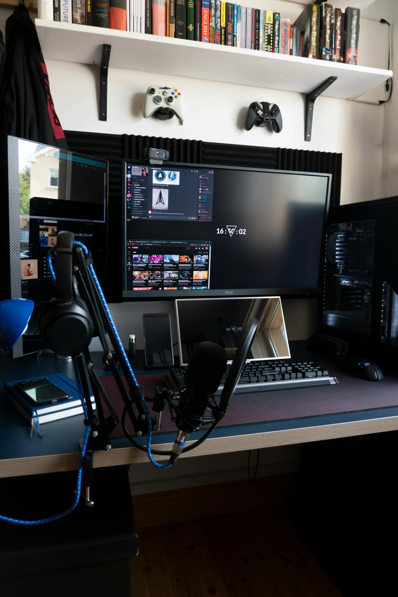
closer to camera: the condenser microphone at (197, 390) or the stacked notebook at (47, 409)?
the condenser microphone
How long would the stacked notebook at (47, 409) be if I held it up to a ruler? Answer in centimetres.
18.0 cm
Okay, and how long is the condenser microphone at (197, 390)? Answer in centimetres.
20.7 cm
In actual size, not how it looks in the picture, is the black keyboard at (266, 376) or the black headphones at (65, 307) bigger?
the black keyboard
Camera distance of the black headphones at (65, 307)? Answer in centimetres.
76.4 cm
